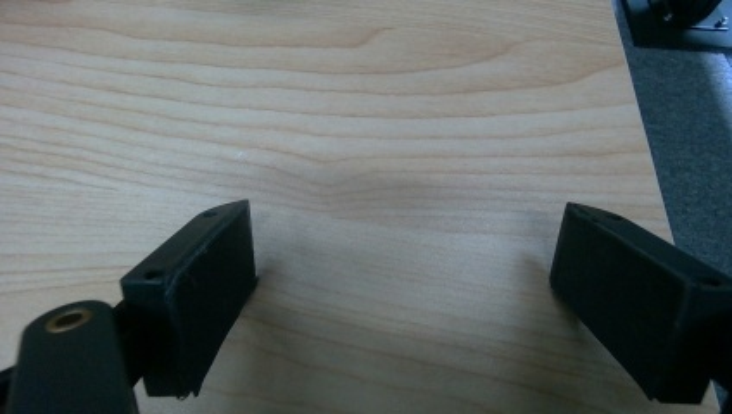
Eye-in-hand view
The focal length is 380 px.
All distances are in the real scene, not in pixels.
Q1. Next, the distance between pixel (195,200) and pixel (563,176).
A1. The distance is about 0.113 m.

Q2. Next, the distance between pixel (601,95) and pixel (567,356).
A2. The distance is about 0.092 m.

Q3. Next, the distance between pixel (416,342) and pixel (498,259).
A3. The distance is about 0.032 m.

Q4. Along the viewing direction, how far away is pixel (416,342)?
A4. The camera is 0.094 m from pixel (416,342).

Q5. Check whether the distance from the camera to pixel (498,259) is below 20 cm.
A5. yep

